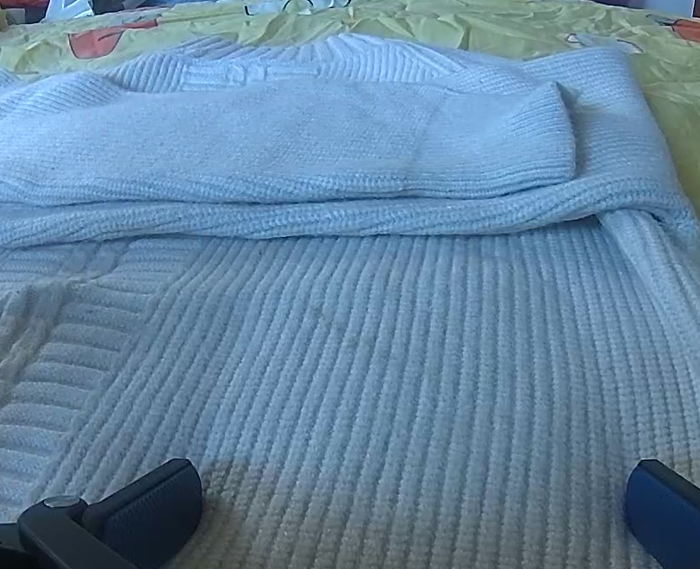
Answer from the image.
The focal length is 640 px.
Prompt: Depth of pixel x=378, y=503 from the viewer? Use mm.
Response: Roughly 136 mm

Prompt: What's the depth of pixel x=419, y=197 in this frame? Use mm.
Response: Roughly 230 mm

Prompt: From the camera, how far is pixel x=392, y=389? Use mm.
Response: Roughly 165 mm

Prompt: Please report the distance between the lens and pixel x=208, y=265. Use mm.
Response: Roughly 219 mm

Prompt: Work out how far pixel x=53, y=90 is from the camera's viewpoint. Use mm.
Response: Roughly 358 mm

